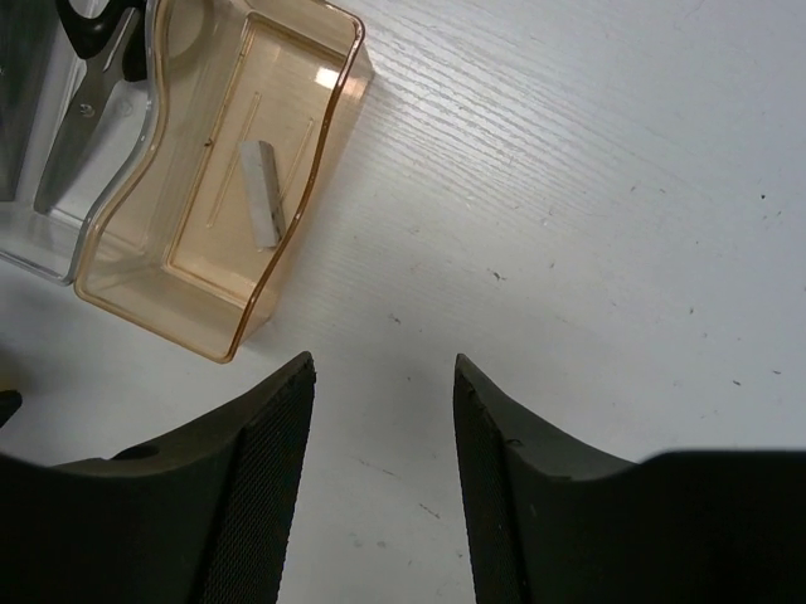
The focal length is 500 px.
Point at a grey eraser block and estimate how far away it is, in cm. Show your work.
Position in the image: (258, 164)
Edge pixels: (254, 141), (272, 246)
Apparent size = sqrt((272 - 254)^2 + (246 - 141)^2) = 107 px
Actual size ≈ 5.4 cm
Distance from the camera = focal length * actual size / apparent size = 500 * 5.4 / 107 = 25.2 cm
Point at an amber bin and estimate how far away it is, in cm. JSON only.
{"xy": [275, 72], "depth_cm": 25.8}
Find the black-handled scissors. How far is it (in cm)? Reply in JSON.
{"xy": [110, 40], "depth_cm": 23.2}
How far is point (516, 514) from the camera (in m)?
0.066
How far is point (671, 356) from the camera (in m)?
0.278
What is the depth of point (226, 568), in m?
0.076
